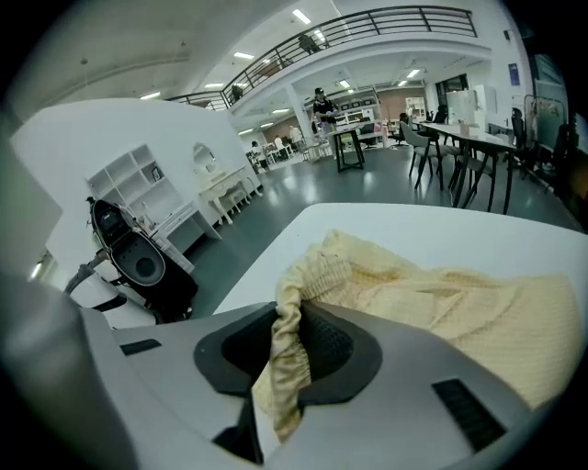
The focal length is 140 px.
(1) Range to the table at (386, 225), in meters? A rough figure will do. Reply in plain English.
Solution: 0.2 m, roughly.
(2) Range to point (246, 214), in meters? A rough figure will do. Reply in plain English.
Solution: 2.5 m, roughly.
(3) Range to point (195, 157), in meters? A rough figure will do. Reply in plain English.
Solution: 2.1 m, roughly.
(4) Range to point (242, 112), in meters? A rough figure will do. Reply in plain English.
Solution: 3.9 m, roughly.
